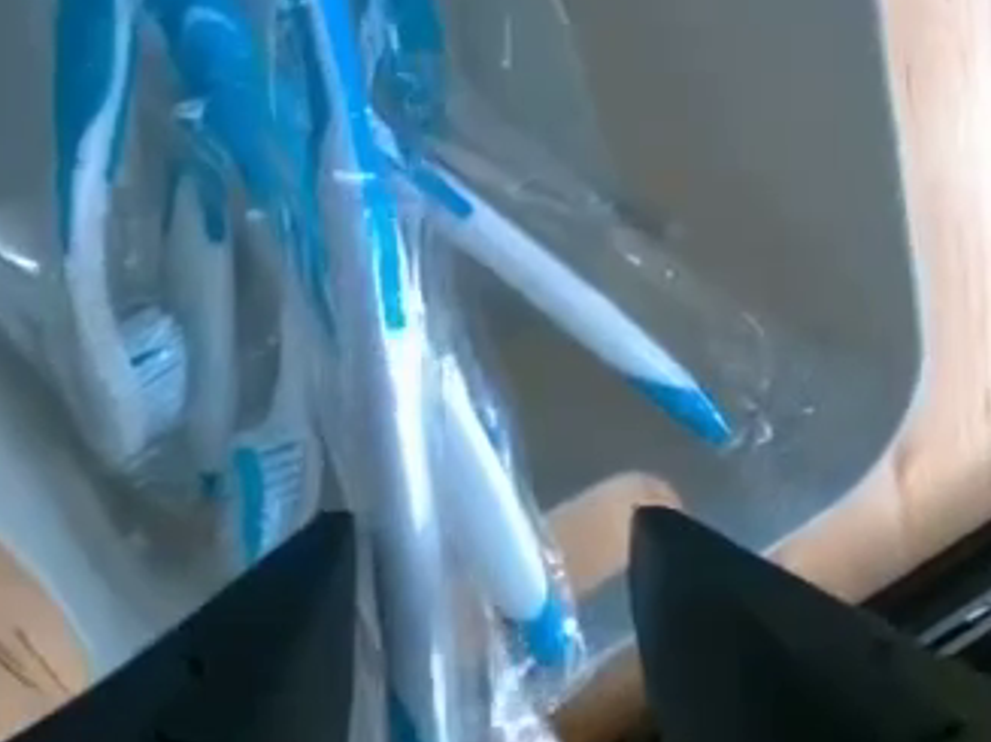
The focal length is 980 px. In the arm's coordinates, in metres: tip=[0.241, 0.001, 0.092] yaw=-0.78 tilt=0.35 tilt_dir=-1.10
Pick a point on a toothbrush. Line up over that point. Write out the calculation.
Toothbrush: at (359, 225)
Spot straight below the gripper: (430, 424)
Error right in the picture ≈ -0.008 m
Error up in the picture ≈ 0.028 m
Picture right, in the arm's axes = (cos(yaw), sin(yaw)) = (cos(-0.78), sin(-0.78)) = (0.711, -0.703)
Picture up, in the arm's axes = (-sin(yaw), cos(yaw)) = (0.703, 0.711)
Move = error right × picture right + error up × picture up = -0.008 × (0.711, -0.703) + 0.028 × (0.703, 0.711) = (0.014, 0.026) m
New position = tip + move = (0.241, 0.001) + (0.014, 0.026) = (0.255, 0.027) m
Distance to move = √(0.014² + 0.026²) = 0.030 m
Already lined up (within 0.02 m)? 0.030 ≥ 0.02, so no
